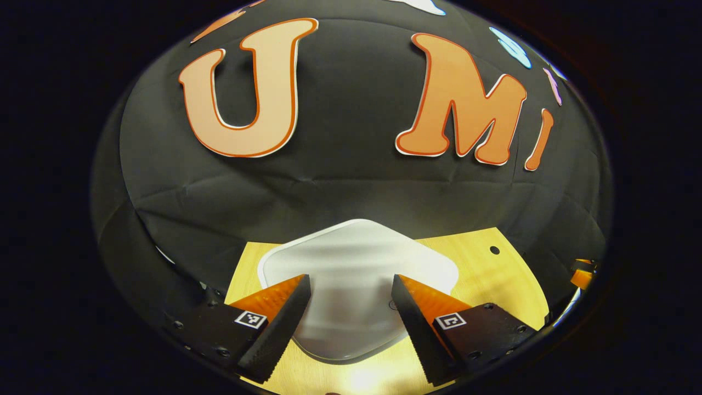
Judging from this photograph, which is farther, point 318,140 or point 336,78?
point 318,140

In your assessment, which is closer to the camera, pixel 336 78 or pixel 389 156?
pixel 336 78

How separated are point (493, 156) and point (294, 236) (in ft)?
2.247

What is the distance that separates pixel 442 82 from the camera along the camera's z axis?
0.228 meters

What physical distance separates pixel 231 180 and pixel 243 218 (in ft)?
0.519

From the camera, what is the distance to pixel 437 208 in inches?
20.15

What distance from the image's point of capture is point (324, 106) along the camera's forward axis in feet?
0.879

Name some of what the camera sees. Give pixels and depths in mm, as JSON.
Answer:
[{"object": "light wooden desktop", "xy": [482, 263], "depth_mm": 550}]

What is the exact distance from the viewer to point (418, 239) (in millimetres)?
659

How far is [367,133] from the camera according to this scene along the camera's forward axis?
0.315 m

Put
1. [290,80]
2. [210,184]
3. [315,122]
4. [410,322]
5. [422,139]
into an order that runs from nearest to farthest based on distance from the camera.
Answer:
[410,322] → [290,80] → [315,122] → [422,139] → [210,184]

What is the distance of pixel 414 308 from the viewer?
9.3cm

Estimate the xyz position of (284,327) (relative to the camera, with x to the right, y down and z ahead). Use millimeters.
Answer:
(-40, 85, 76)

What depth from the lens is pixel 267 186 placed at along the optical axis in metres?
0.402

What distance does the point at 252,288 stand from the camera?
47.8cm

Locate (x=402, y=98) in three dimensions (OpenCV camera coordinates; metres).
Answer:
(0.096, -0.223, 0.264)

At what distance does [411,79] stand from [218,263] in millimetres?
988

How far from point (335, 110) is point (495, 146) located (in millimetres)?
422
